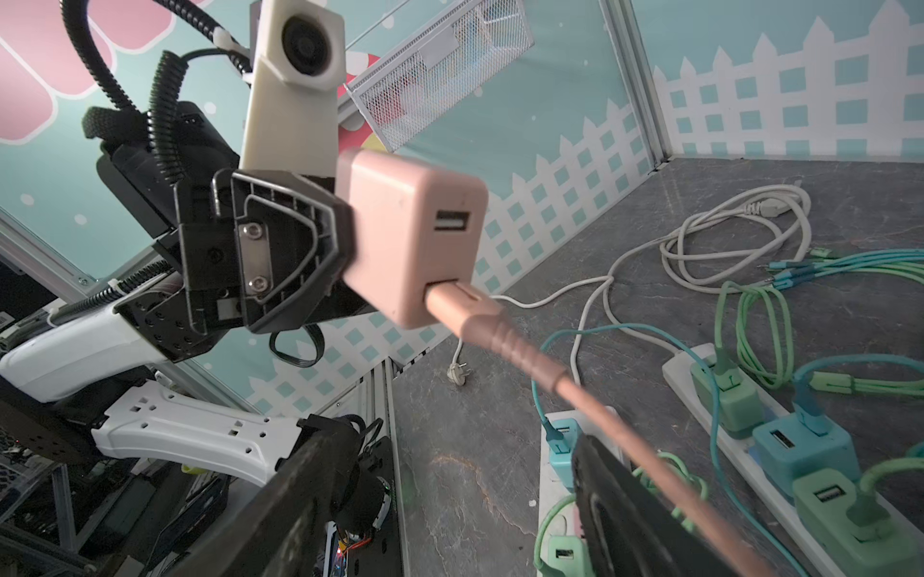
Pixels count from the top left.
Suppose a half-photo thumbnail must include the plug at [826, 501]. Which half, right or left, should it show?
right

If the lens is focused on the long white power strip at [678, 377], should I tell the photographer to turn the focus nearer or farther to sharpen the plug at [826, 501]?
nearer

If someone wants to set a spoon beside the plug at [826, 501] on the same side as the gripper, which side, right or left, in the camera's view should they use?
left

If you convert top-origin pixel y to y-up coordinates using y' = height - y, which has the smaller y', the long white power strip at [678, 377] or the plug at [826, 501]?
the plug

